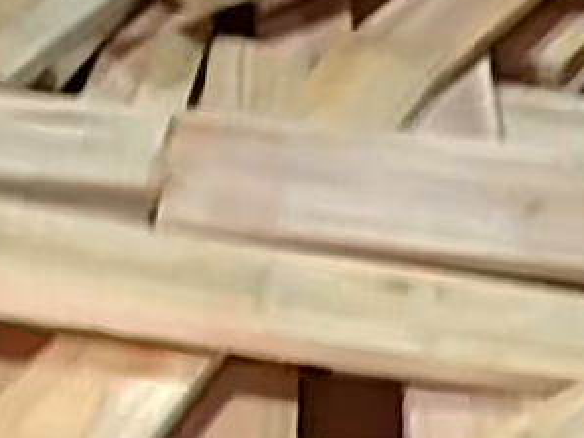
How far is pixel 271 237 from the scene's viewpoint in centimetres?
61.6

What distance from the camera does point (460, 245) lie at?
63.0cm

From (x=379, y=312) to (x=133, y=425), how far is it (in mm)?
120

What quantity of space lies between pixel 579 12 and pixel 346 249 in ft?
1.232

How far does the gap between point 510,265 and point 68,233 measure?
200 millimetres

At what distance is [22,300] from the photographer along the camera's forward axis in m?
0.567

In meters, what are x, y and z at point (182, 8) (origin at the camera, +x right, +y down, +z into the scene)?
(-0.068, -0.131, 0.879)

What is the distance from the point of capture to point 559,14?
3.035ft

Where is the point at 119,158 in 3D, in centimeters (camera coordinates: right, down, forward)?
(-8.1, -2.8, 65.3)

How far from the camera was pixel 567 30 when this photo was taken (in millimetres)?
902

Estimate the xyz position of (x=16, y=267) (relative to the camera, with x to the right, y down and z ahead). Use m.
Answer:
(-0.112, 0.020, 0.568)

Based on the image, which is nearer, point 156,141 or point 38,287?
point 38,287

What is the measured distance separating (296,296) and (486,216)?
0.102m

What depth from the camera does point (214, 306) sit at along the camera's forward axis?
582 millimetres

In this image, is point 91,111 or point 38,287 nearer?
point 38,287

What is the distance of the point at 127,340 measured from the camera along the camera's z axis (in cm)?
57.4

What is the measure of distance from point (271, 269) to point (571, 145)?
25.0 centimetres

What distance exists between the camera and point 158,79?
805 millimetres

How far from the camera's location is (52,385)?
557 mm

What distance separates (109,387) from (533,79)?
430mm
